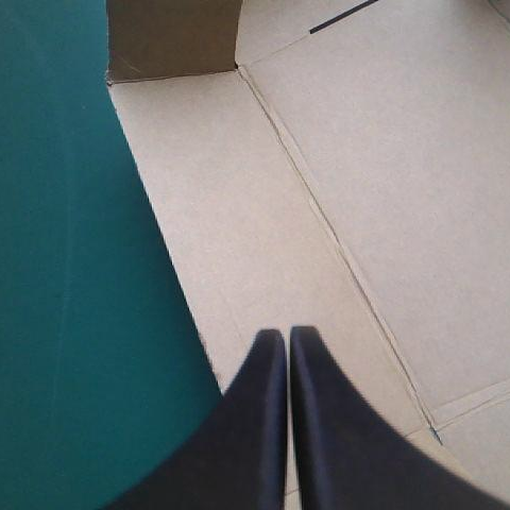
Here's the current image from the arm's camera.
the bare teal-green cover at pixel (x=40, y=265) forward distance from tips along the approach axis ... 0.238 m
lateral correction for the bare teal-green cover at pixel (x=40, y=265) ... left
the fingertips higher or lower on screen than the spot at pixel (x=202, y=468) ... higher
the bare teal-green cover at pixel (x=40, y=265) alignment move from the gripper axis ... 0.167 m to the left, 0.084 m down
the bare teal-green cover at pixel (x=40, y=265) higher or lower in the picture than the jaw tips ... higher
